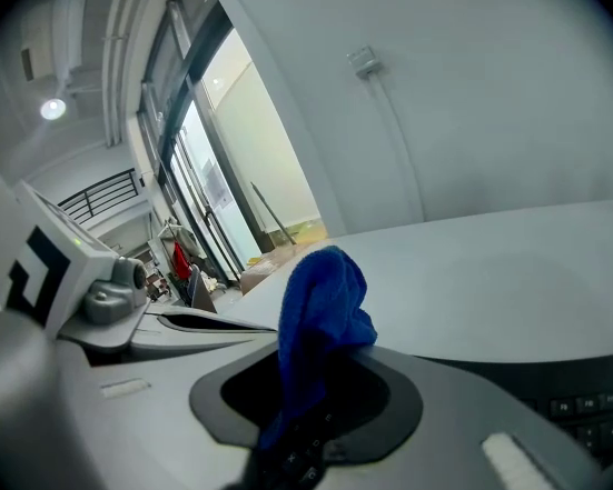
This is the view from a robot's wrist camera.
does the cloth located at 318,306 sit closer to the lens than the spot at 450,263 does yes
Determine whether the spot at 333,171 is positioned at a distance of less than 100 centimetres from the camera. yes
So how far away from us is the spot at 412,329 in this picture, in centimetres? Its depth is about 15.1 centimetres.
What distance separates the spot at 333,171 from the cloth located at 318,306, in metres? It's about 0.601 metres.
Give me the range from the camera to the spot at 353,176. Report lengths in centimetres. Close to 55.6 centimetres.
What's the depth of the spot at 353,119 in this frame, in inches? Roughly 18.3 inches.
